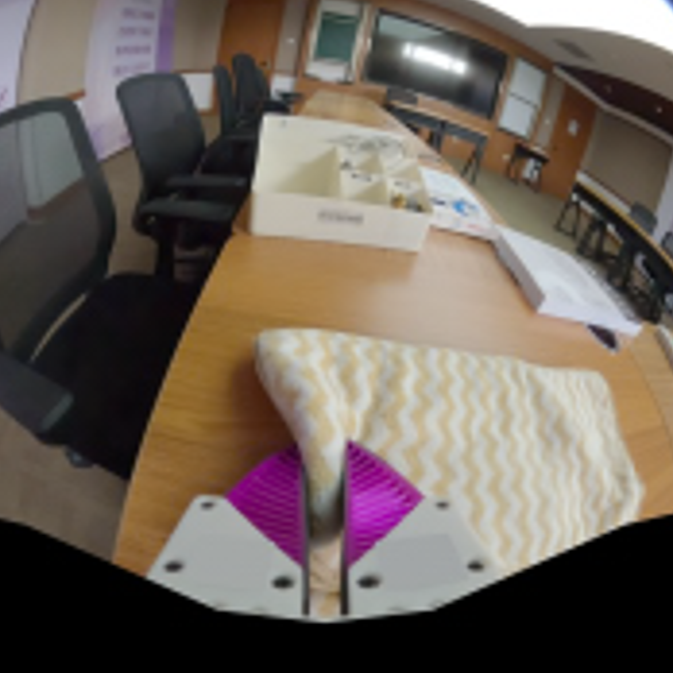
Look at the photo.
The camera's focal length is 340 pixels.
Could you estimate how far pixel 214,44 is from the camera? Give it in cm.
Roughly 341.8 cm from the viewpoint.
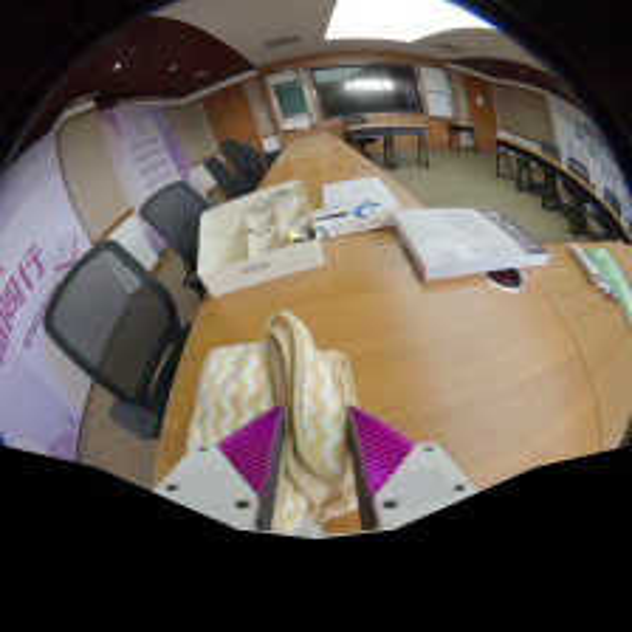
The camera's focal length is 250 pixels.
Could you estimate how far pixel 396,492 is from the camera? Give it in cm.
Roughly 6.7 cm from the viewpoint.
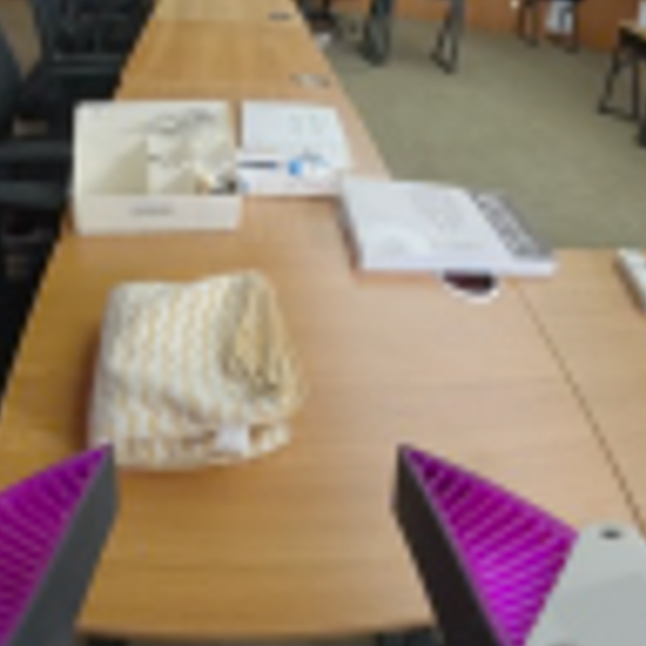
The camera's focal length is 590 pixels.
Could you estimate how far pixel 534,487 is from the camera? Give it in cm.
Roughly 51.5 cm from the viewpoint.
